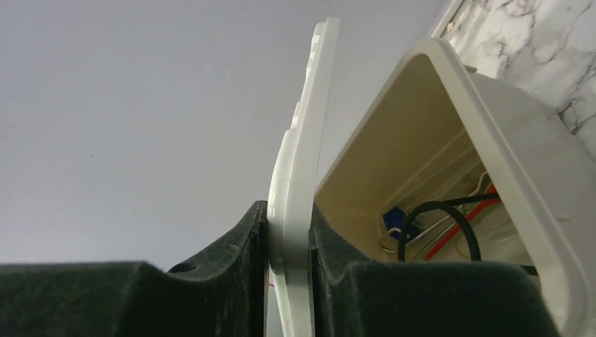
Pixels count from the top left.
point <221, 247> distance from viewpoint: 0.09 m
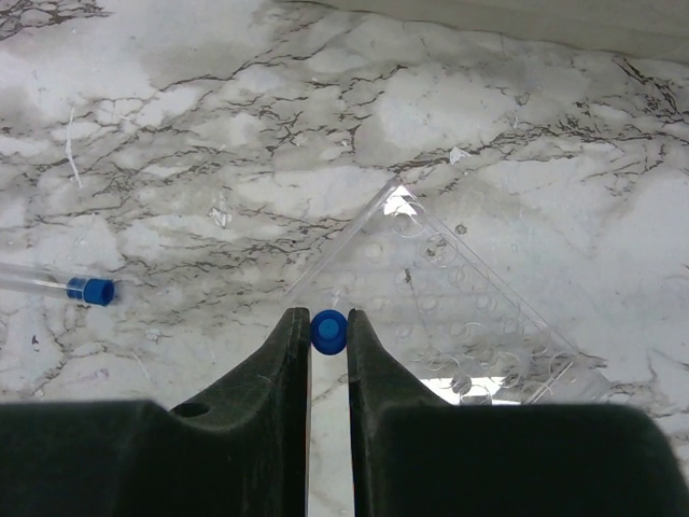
point <512, 321> distance from viewpoint: 0.24 m
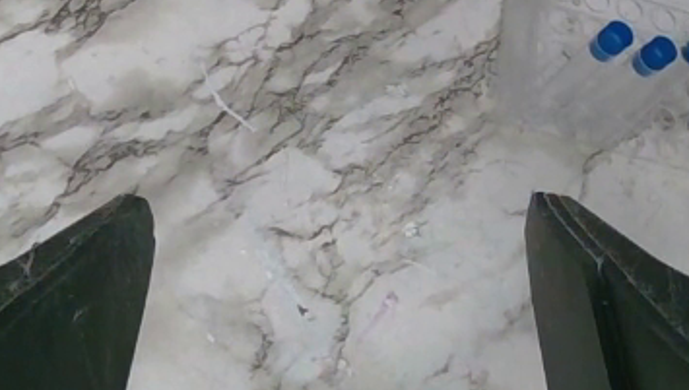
point <406, 352> distance from viewpoint: 0.36 m
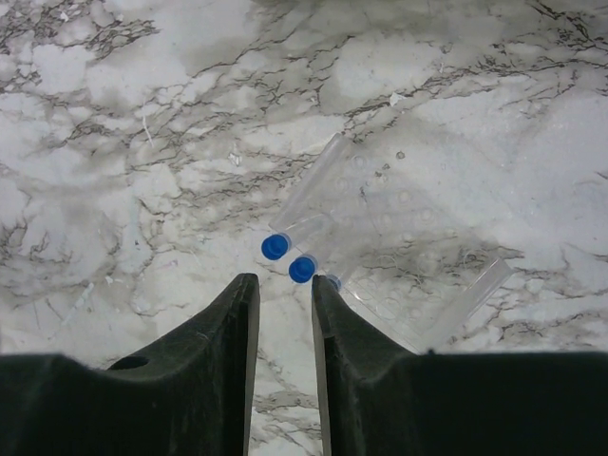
point <238, 385> distance from viewpoint: 0.10 m
